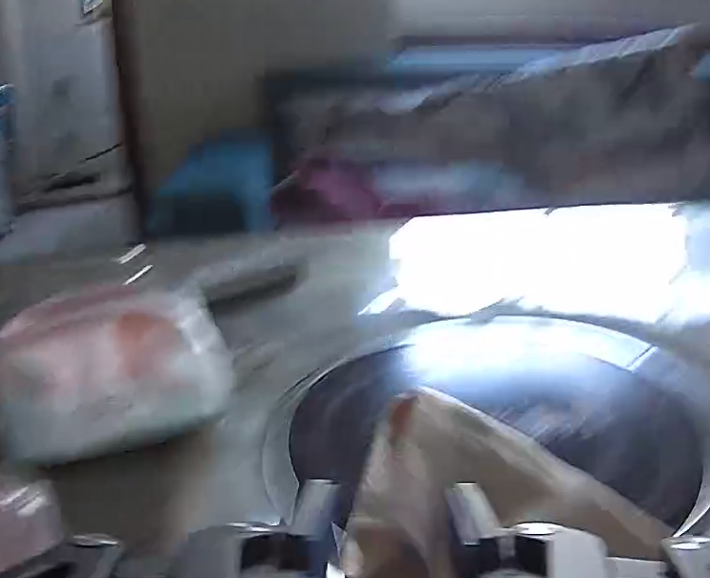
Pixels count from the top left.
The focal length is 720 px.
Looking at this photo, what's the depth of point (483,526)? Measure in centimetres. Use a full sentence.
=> The camera is separated from point (483,526) by 10.9cm.
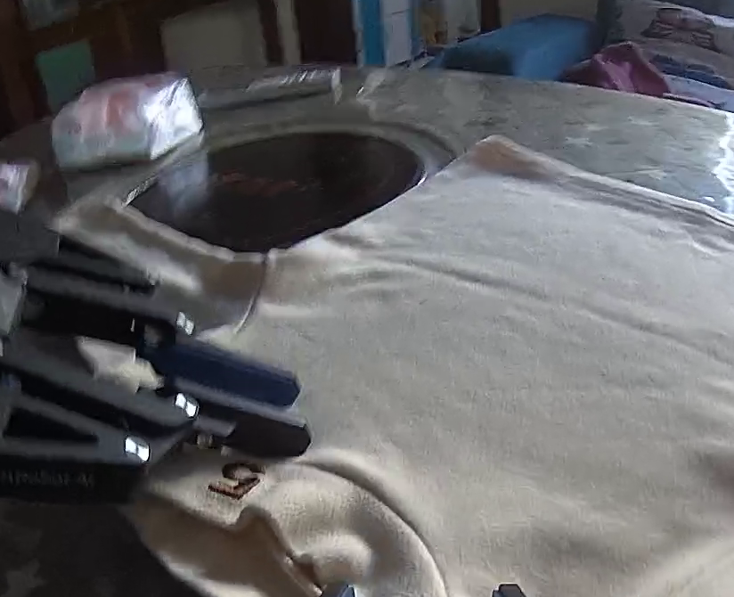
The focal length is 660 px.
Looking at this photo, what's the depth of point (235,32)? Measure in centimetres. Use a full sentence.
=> The camera is separated from point (235,32) by 257.0cm.
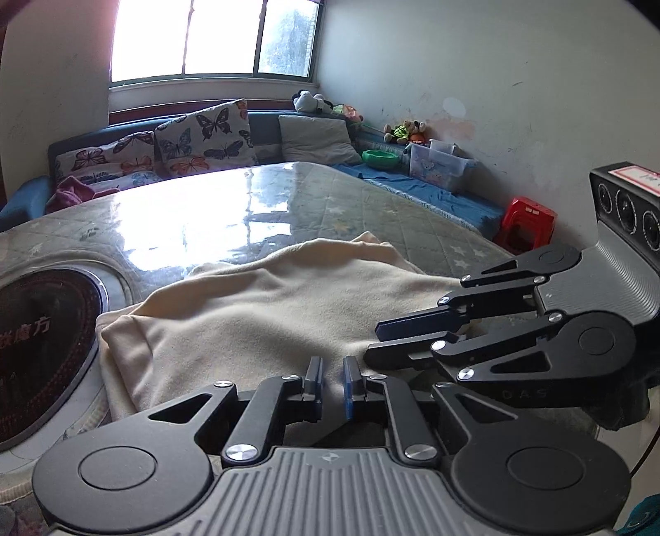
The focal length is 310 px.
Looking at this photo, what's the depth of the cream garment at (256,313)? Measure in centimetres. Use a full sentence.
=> The camera is separated from the cream garment at (256,313) by 17.8cm.
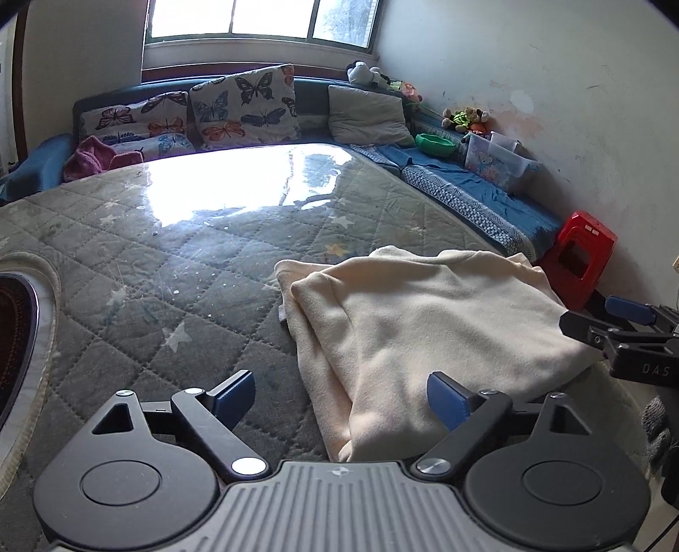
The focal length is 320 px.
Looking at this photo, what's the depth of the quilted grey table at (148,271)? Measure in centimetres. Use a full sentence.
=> The camera is separated from the quilted grey table at (148,271) by 23.0cm.
